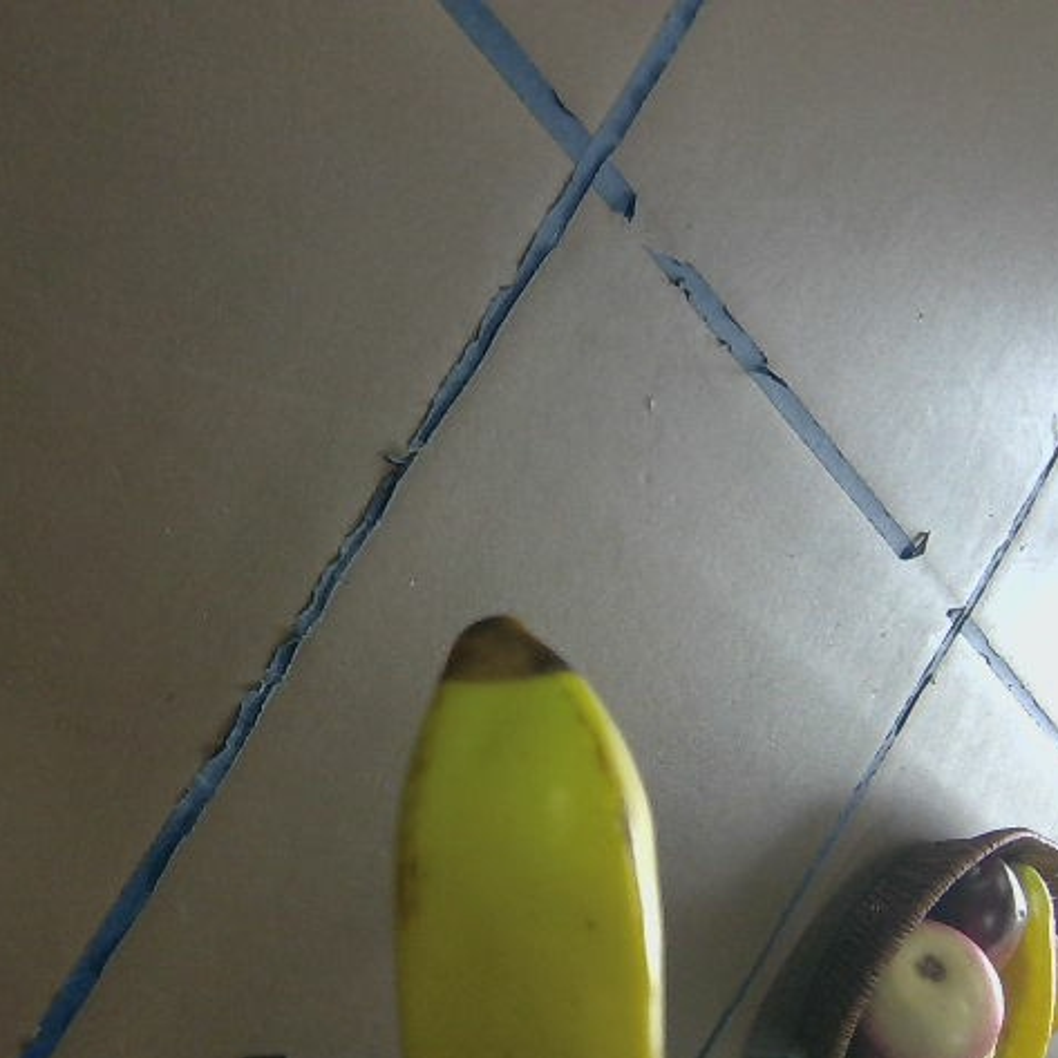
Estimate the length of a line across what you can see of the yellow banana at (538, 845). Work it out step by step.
True size ≈ 4.7 cm
Opposite edges: (399, 845), (654, 845)
Apparent size = 654 - 399 = 255 px
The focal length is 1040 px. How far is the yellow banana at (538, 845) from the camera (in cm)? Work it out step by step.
Distance from the camera = focal length × true size / apparent size = 1040 × 4.7 / 255 = 19.2 cm
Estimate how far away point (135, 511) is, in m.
0.269
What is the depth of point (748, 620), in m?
0.456
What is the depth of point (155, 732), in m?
0.294
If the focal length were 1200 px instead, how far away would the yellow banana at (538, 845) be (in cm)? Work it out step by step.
Distance from the camera = focal length × true size / apparent size = 1200 × 4.7 / 255 = 22.1 cm
